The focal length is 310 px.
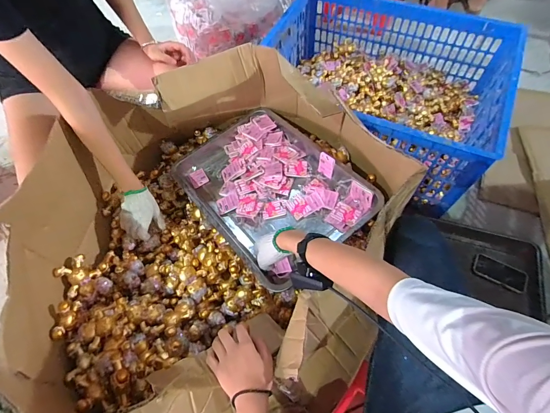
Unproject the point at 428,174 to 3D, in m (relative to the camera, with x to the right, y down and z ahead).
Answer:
(0.497, -0.104, 1.019)

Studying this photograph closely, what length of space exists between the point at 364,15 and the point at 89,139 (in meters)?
1.128

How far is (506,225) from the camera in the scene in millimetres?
1113

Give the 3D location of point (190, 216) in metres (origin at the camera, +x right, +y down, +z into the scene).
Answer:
(-0.241, 0.029, 0.897)

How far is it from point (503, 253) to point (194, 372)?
106.6cm

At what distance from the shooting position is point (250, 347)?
1.718 ft

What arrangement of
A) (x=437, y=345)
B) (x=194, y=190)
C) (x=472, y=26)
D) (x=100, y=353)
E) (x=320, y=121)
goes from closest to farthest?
(x=437, y=345), (x=100, y=353), (x=194, y=190), (x=320, y=121), (x=472, y=26)

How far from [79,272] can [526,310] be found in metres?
1.288

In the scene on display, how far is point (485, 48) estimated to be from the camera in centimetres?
111.0

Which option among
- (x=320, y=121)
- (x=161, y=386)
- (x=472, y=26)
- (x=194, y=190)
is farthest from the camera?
(x=472, y=26)

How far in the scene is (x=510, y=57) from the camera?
1003 millimetres

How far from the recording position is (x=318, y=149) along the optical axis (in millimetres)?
825

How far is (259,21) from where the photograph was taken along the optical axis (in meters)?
1.243

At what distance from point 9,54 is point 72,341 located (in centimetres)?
55.4

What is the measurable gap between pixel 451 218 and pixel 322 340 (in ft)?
2.727

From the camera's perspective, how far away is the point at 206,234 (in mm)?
846

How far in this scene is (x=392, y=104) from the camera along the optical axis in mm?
1199

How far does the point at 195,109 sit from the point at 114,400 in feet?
2.149

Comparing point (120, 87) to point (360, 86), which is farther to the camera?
point (360, 86)

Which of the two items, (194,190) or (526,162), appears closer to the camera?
(194,190)

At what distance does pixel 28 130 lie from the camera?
0.718m

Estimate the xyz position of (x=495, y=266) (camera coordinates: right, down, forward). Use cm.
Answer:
(74.4, 20.2, 106.3)

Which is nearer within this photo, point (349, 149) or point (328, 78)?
point (349, 149)
